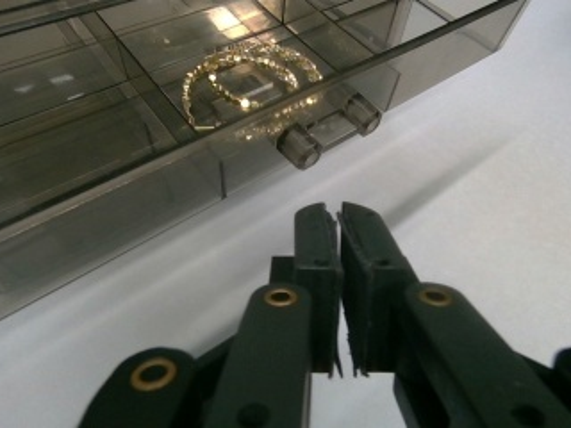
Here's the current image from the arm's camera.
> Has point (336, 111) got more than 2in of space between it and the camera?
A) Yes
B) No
A
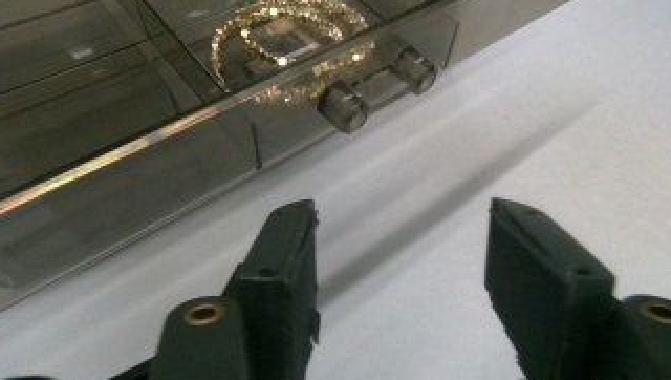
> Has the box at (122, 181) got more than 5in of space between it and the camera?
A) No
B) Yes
A
